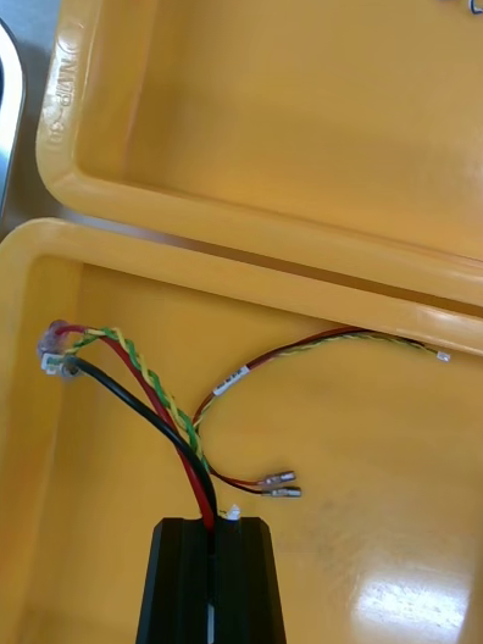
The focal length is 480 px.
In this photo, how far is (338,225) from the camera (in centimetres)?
25.3

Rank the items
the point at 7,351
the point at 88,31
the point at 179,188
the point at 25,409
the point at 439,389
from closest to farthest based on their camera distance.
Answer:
1. the point at 88,31
2. the point at 7,351
3. the point at 25,409
4. the point at 179,188
5. the point at 439,389

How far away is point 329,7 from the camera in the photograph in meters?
0.231

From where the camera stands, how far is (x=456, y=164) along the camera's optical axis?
0.247 meters

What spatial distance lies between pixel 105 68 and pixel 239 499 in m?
0.233

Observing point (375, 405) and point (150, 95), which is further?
point (375, 405)

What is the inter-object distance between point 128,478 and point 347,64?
0.832 ft

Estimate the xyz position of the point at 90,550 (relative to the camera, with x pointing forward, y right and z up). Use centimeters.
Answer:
(29.0, -9.1, -13.8)

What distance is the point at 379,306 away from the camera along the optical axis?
0.644 ft

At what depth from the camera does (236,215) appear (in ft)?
0.621

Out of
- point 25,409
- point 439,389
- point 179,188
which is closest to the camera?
point 25,409

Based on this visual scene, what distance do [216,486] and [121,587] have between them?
91 millimetres

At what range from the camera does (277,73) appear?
237 millimetres

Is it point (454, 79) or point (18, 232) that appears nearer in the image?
point (18, 232)

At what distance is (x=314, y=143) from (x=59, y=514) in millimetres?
256

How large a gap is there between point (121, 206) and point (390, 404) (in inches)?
7.09

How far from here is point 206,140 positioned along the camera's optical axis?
0.244 meters

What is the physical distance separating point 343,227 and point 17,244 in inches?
6.25

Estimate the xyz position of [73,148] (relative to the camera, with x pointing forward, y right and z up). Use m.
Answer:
(0.182, -0.066, 0.068)

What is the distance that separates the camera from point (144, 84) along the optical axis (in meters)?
0.237

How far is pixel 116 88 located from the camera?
0.210 m

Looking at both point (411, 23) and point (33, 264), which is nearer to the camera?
point (33, 264)

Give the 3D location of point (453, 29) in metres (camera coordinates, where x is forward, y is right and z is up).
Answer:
(0.234, 0.104, 0.144)
